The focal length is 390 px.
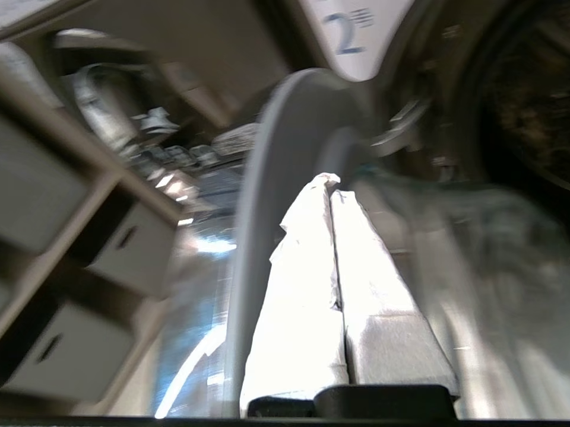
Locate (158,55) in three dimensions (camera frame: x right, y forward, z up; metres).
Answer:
(-0.172, 0.528, 0.216)

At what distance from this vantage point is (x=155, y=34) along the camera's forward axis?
19.49 inches

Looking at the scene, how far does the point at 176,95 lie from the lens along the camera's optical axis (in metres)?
0.595

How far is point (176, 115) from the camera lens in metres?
0.642

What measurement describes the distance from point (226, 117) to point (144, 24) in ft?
0.522

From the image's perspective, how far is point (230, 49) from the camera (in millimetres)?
464

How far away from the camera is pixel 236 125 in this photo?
23.07 inches

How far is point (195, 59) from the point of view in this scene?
500 millimetres

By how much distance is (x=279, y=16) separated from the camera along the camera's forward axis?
0.417m

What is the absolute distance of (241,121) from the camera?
0.573m

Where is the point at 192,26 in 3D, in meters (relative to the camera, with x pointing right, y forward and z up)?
(-0.109, 0.455, 0.220)

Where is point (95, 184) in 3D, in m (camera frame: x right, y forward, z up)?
(-0.540, 1.108, 0.083)

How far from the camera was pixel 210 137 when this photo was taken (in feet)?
2.123
